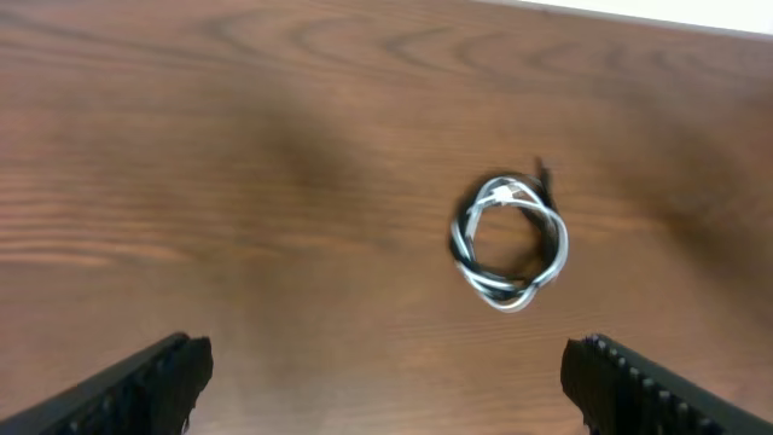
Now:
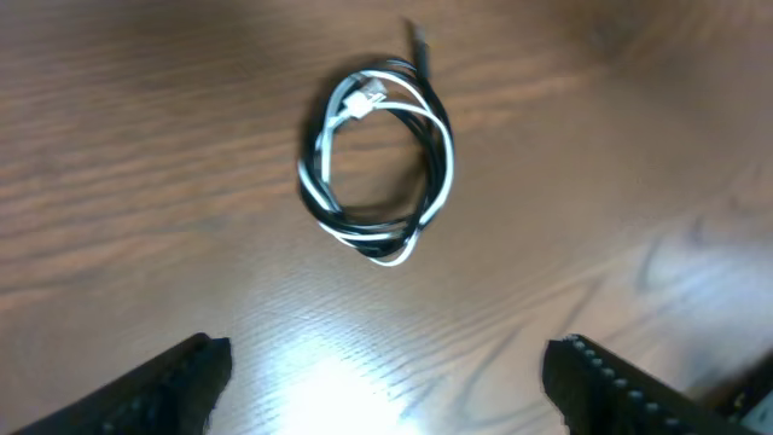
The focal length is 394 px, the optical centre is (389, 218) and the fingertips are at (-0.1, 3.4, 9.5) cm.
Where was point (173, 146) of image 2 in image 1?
[377, 191]
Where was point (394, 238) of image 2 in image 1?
[512, 289]
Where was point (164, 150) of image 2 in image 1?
[372, 191]
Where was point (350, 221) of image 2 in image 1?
[481, 269]
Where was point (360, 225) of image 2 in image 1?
[488, 273]
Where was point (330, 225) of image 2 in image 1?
[467, 267]
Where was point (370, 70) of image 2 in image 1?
[510, 178]
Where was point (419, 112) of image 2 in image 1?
[543, 211]
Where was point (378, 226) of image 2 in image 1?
[501, 277]
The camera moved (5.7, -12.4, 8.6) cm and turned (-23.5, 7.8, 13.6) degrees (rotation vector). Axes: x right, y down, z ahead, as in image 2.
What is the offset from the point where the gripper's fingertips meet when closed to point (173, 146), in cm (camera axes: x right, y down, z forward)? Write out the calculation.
Same point in image 1: (377, 191)
Lens distortion: small
Without the rotation = (377, 191) rotated by (23.5, -7.8, -13.6) degrees = (290, 25)
Disparity in y = 25 − 146 = -121 px
Pixels from centre = 25 − 218 = -193 px
Depth = (focal length × move down − pixels from centre × move ahead) ÷ disparity = (394 × (-12.4) − (-193) × 8.6) ÷ (-121) = (-4885.6 − (-1659.8)) ÷ (-121) = -3225.8 ÷ (-121) = 26.7 cm
Right of the camera ≈ -14.8 cm
Down from the camera ≈ -4.9 cm
Offset = (right, down, depth) − fingertips = (-14.8, -4.9, 26.7) − (-0.1, 3.4, 9.5) = (-14.7, -8.3, 17.2) cm
Would closing now pinch that exact spot? no
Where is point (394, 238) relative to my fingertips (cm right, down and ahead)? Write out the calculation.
Same point in image 1: (512, 289)
Lens distortion: small
Without the rotation = (512, 289) rotated by (23.5, -7.8, -13.6) degrees = (451, 102)
Disparity in y = 102 − 238 = -136 px
Pixels from centre = 102 − 218 = -116 px
Depth = (focal length × move down − pixels from centre × move ahead) ÷ disparity = (394 × (-12.4) − (-116) × 8.6) ÷ (-136) = (-4885.6 − (-997.6)) ÷ (-136) = -3888 ÷ (-136) = 28.6 cm
Right of the camera = (x − centre x) × depth ÷ focal length = (394 − 389) × 28.6 ÷ 394 = 0.4 cm
Down from the camera = (y − centre y) × depth ÷ focal length = (238 − 218) × 28.6 ÷ 394 = 1.5 cm
Offset = (right, down, depth) − fingertips = (0.4, 1.5, 28.6) − (-0.1, 3.4, 9.5) = (0.5, -1.9, 19.1) cm
Would closing now pinch that exact spot? no
